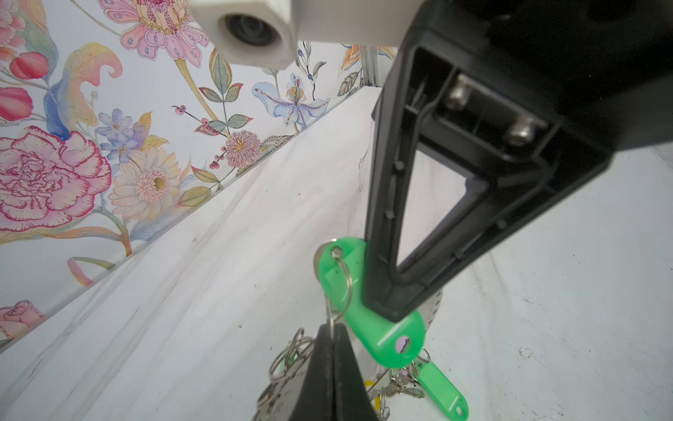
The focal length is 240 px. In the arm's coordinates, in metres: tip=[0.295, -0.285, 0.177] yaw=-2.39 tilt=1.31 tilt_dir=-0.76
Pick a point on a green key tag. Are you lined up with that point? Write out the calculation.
Green key tag: pixel (384, 336)
Where the gripper would land if it went straight down: (374, 417)
Error right in the picture ≈ 0.021 m
Error up in the picture ≈ -0.004 m
Picture right, in the arm's axes = (cos(yaw), sin(yaw)) = (cos(-2.39), sin(-2.39)) = (-0.731, -0.683)
Picture up, in the arm's axes = (-sin(yaw), cos(yaw)) = (0.683, -0.731)
Move = error right × picture right + error up × picture up = 0.021 × (-0.731, -0.683) + (-0.004) × (0.683, -0.731) = (-0.018, -0.011) m
New position = tip + move = (0.295, -0.285) + (-0.018, -0.011) = (0.277, -0.296) m
Distance to move = √((-0.018)² + (-0.011)²) = 0.021 m
Lined up (within 0.02 m)? 0.021 ≥ 0.02, so no
